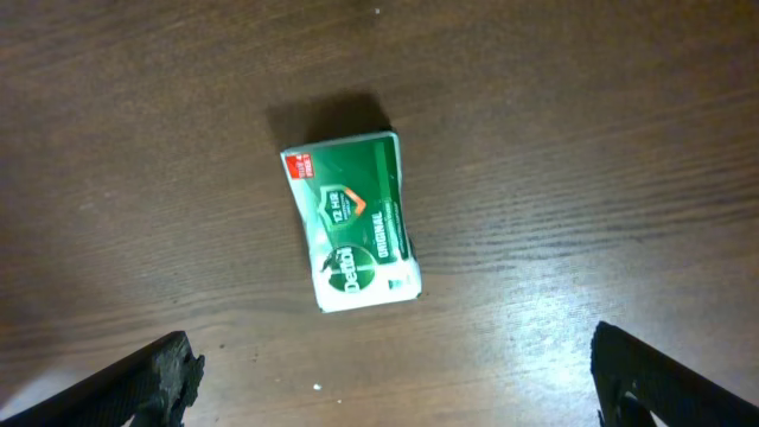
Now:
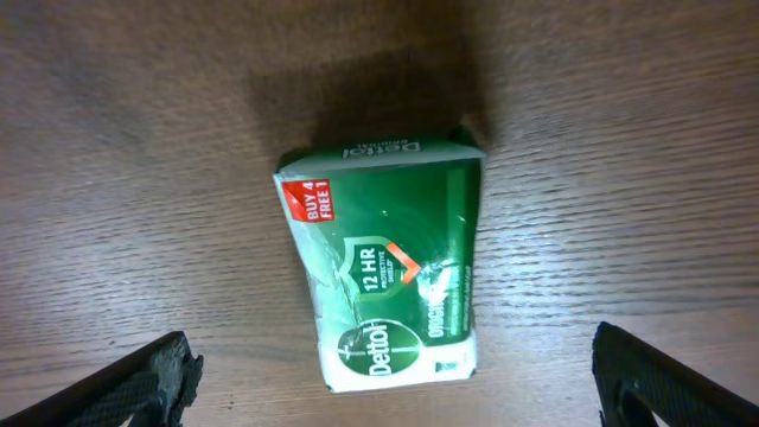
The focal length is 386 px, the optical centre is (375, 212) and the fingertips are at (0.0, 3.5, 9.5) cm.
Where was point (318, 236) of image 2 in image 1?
[305, 187]
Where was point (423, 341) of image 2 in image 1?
[376, 260]
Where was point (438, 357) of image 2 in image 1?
[388, 275]
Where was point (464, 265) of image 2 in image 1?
[392, 202]
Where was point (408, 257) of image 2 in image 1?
[358, 197]
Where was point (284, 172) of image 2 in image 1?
[286, 151]
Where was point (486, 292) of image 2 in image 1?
[431, 244]
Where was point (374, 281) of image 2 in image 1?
[339, 215]
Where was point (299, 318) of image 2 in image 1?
[302, 274]
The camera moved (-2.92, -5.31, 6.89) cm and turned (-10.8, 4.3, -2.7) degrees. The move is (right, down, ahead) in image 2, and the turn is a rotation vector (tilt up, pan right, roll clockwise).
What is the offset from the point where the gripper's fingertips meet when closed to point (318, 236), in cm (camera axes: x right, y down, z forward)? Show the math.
Same point in image 1: (305, 187)
Lens distortion: small
With the camera's turn undone = (305, 187) rotated by (10.8, -4.3, 2.7) degrees = (275, 107)
Parallax in y = 107 - 236 = -129 px
Pixels from centre = 107 - 212 = -105 px
Depth = (focal length * move down - pixels from centre * move ahead) / parallax = (386 * (-5.31) - (-105) * 6.89) / (-129) = (-2049.66 - (-723.45)) / (-129) = -1326.21 / (-129) = 10.3 cm
Right of the camera = (x - centre x) * depth / focal length = (318 - 375) * 10.3 / 386 = -1.5 cm
Down from the camera = (y - centre y) * depth / focal length = (236 - 212) * 10.3 / 386 = 0.6 cm
Offset = (right, down, depth) - fingertips = (-1.5, 0.6, 10.3) - (0.0, 3.5, 9.5) = (-1.5, -2.9, 0.8) cm
Is that point where the fingertips would close? no
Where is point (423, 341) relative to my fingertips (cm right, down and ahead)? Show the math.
Same point in image 1: (376, 260)
Lens distortion: small
With the camera's turn undone = (376, 260) rotated by (10.8, -4.3, 2.7) degrees = (346, 186)
Parallax in y = 186 - 341 = -155 px
Pixels from centre = 186 - 212 = -26 px
Depth = (focal length * move down - pixels from centre * move ahead) / parallax = (386 * (-5.31) - (-26) * 6.89) / (-155) = (-2049.66 - (-179.14)) / (-155) = -1870.52 / (-155) = 12.1 cm
Right of the camera = (x - centre x) * depth / focal length = (423 - 375) * 12.1 / 386 = 1.5 cm
Down from the camera = (y - centre y) * depth / focal length = (341 - 212) * 12.1 / 386 = 4.0 cm
Offset = (right, down, depth) - fingertips = (1.5, 4.0, 12.1) - (0.0, 3.5, 9.5) = (1.5, 0.5, 2.6) cm
Is that point where the fingertips would close? no
